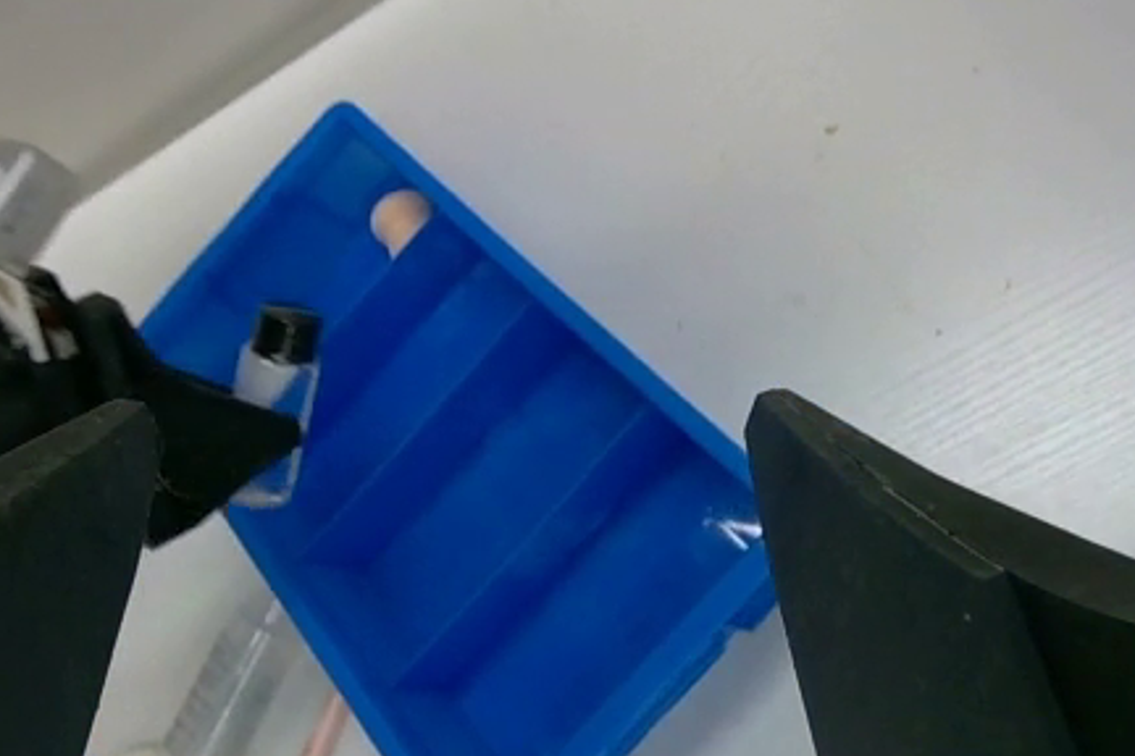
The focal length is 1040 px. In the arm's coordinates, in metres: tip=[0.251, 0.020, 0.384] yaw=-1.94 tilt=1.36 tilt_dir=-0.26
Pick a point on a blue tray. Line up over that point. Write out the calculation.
Blue tray: pixel (466, 426)
Where the gripper would land: (867, 659)
Gap right in the image ≈ -0.173 m
Gap up in the image ≈ 0.122 m
Image right, in the arm's axes = (cos(yaw), sin(yaw)) = (cos(-1.94), sin(-1.94)) = (-0.361, -0.933)
Image up, in the arm's axes = (-sin(yaw), cos(yaw)) = (0.933, -0.361)
Move = gap right × image right + gap up × image up = -0.173 × (-0.361, -0.933) + 0.122 × (0.933, -0.361) = (0.176, 0.117) m
Goal = tip + move = (0.251, 0.020) + (0.176, 0.117) = (0.427, 0.137) m
Length of the move = √(0.176² + 0.117²) = 0.211 m
Lined up before the move (within 0.02 m)? 0.211 ≥ 0.02, so no
